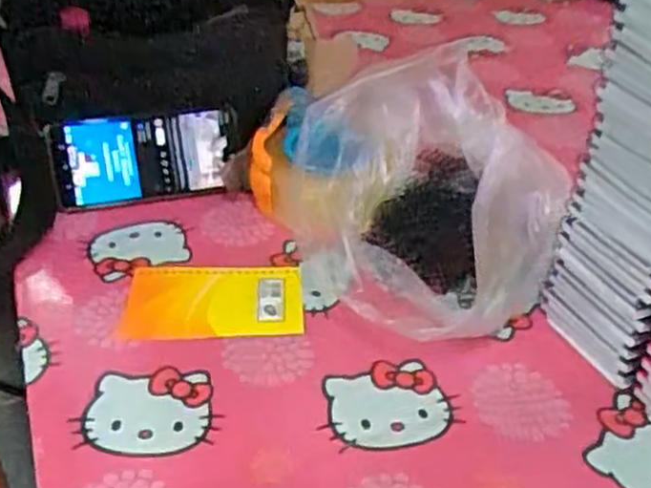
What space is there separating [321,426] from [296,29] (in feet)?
1.446

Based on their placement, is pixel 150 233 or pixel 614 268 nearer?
pixel 614 268

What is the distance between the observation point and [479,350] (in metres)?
0.539

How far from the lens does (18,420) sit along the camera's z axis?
2.362 ft

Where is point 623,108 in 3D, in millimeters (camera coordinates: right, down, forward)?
(182, -83, 460)

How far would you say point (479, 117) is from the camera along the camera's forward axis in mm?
742

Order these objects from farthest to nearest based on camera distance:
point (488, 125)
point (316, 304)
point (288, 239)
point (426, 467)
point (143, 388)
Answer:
point (488, 125) > point (288, 239) > point (316, 304) > point (143, 388) > point (426, 467)

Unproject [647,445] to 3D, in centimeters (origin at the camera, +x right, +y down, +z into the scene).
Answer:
(20.4, 12.7, 47.4)

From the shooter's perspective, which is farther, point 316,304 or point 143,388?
point 316,304

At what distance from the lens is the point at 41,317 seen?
0.568 meters

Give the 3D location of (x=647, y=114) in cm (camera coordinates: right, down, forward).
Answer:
(18.8, -7.6, 43.9)

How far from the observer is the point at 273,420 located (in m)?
0.487

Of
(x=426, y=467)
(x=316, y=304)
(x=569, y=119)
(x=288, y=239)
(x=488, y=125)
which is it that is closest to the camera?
(x=426, y=467)

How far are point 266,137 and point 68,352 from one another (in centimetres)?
25.2

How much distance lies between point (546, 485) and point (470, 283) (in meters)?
0.193

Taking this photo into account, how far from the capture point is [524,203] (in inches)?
23.71

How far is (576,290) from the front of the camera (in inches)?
21.36

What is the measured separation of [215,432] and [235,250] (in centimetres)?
19.9

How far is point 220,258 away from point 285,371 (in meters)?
0.149

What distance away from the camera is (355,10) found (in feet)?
3.612

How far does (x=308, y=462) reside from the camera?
46.1 cm

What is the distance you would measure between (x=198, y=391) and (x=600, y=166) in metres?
0.306

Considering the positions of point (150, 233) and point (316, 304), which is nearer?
point (316, 304)
